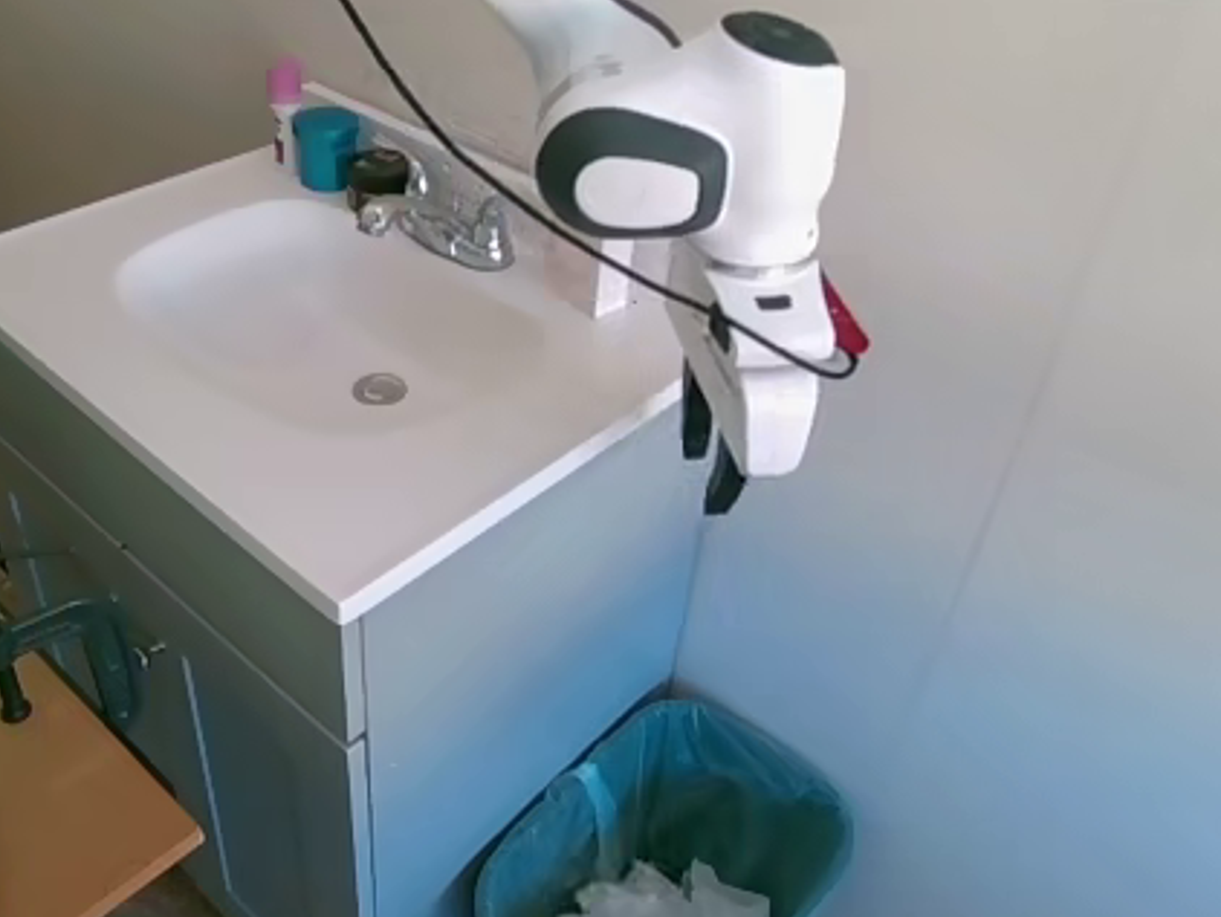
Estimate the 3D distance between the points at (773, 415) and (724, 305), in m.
0.07
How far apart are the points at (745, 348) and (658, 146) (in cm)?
12.9
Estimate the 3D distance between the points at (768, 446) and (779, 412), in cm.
2.5
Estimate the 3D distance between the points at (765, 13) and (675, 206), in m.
0.12
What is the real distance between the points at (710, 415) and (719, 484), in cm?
6.6
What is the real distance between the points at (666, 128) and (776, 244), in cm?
10.4
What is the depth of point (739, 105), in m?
0.62
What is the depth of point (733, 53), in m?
0.61
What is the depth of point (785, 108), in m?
0.61
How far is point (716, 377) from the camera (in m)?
0.74
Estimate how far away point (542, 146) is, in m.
0.64
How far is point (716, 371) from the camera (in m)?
0.74
